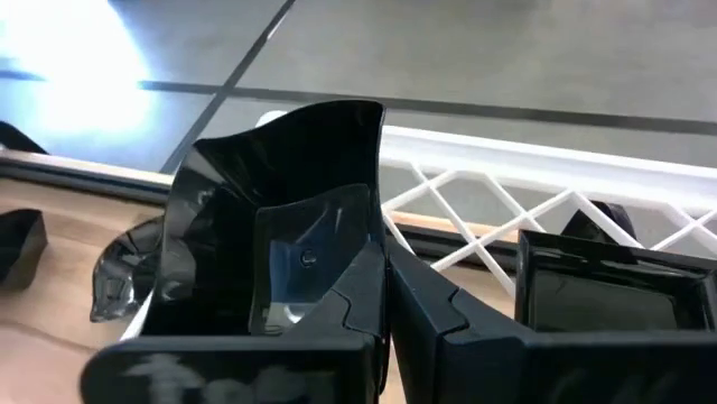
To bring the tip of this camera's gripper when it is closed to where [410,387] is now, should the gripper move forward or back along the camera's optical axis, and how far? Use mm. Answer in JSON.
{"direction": "back", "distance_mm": 28}

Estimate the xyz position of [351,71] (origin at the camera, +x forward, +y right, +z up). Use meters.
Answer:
(1.892, -0.028, 0.669)

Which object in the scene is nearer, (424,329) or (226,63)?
(424,329)

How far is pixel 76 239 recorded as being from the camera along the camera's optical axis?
0.366m

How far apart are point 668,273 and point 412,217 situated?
0.194 metres

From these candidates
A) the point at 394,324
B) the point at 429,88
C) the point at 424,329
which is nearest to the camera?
the point at 424,329

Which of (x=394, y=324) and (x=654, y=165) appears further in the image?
(x=654, y=165)

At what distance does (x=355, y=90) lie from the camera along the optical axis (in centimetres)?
179.5

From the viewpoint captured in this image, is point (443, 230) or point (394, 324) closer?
point (394, 324)

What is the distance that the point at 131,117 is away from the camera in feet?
6.360

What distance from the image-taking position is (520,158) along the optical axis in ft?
0.521

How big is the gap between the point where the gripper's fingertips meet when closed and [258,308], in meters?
0.063

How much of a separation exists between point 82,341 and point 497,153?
35.2 centimetres

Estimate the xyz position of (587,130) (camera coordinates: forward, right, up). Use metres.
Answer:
(1.468, 0.935, 0.282)

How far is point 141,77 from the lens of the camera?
2141 millimetres

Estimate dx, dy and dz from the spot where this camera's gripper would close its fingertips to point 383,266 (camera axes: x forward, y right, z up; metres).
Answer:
(-0.022, -0.004, 0.003)

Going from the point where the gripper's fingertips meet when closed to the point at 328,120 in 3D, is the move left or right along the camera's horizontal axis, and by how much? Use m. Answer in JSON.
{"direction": "left", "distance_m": 0.021}

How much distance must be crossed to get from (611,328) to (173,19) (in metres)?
3.044

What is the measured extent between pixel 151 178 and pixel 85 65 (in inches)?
103.42

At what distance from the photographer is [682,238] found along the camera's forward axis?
0.135m

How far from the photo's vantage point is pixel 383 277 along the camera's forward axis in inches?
3.25

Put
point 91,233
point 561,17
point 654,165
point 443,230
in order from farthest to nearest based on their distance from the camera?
point 561,17 → point 91,233 → point 443,230 → point 654,165

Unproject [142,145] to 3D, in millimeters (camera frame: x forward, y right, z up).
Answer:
(1788, -1052, 272)

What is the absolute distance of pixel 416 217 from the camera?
0.307 metres

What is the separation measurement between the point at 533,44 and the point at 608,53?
13.32 inches

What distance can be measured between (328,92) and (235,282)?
5.763 feet

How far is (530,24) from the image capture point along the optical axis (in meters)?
1.946
